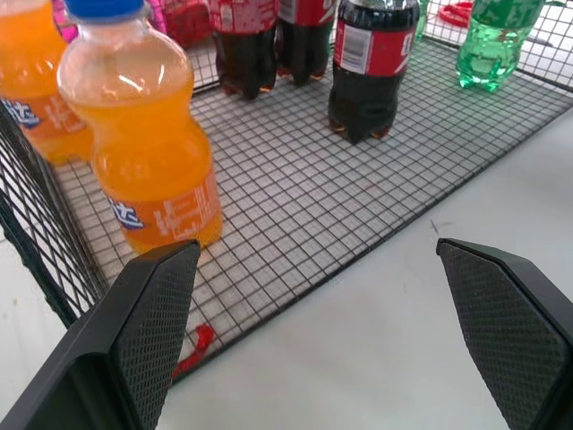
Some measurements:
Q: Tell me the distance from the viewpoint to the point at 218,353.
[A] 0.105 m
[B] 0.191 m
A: B
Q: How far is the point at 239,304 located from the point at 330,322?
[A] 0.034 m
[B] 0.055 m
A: B
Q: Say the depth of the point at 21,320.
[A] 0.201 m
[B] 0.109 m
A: A
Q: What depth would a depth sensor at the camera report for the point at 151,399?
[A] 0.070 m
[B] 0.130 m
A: A
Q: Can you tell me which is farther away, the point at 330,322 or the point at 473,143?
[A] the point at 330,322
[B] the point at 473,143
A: B
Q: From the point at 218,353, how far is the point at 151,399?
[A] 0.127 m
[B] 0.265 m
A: A
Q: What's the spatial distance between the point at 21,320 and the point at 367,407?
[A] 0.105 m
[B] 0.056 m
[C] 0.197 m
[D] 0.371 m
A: C
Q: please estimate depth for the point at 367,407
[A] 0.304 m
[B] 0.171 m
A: B
